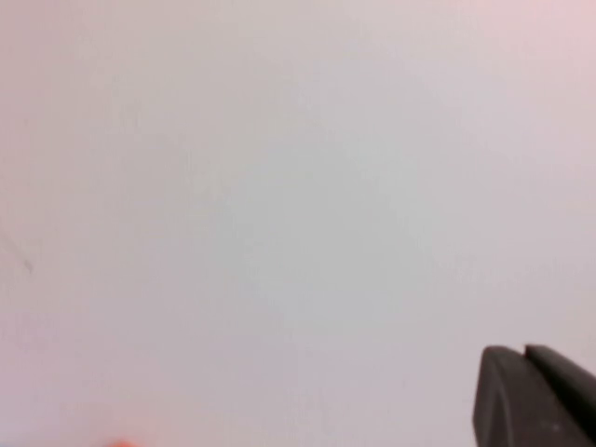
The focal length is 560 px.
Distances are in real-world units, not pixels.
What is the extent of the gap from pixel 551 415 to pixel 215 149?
1.631ft

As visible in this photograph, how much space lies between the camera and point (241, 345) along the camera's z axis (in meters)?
0.595

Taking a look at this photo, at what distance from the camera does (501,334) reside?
61.6 cm

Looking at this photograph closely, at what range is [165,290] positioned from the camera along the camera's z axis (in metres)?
0.579

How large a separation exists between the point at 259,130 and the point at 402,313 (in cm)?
24.5

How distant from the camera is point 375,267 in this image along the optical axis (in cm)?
59.1

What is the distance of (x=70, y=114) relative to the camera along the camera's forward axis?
54.4cm

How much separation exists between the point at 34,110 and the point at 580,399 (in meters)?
0.554

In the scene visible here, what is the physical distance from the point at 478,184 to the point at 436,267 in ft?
0.315

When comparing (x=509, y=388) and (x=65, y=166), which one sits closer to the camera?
(x=509, y=388)

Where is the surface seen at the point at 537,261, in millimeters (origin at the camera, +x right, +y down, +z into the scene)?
(263, 33, 604)

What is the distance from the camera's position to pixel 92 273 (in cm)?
57.1

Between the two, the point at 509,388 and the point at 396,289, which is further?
the point at 396,289

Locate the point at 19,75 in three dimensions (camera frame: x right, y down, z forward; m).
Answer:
(-0.256, -0.146, 0.534)

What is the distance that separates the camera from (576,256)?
0.607m

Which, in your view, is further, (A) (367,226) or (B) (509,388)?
(A) (367,226)

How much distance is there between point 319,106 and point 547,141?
9.32 inches

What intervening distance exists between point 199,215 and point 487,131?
304 mm

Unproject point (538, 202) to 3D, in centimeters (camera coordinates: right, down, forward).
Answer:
(25.9, -2.9, 59.3)

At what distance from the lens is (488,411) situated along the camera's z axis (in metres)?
0.106

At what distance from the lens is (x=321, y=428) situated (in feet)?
2.035
